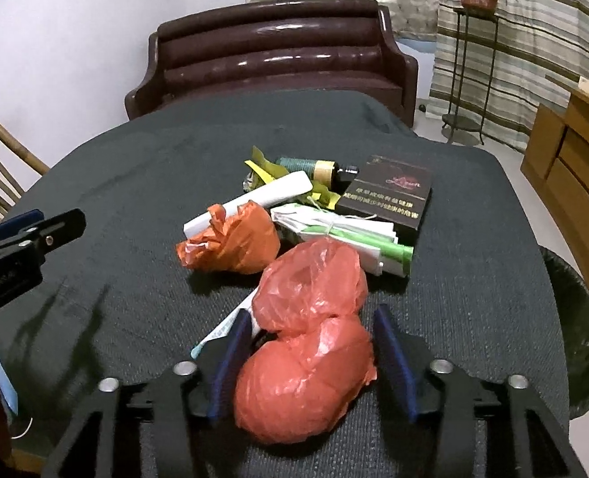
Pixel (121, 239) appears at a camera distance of 20.3 cm.
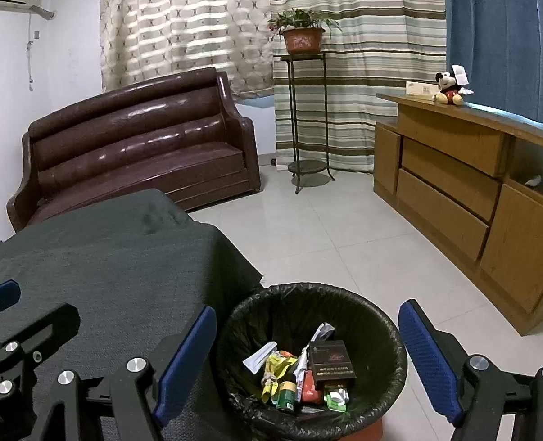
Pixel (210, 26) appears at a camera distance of 185.4 cm.
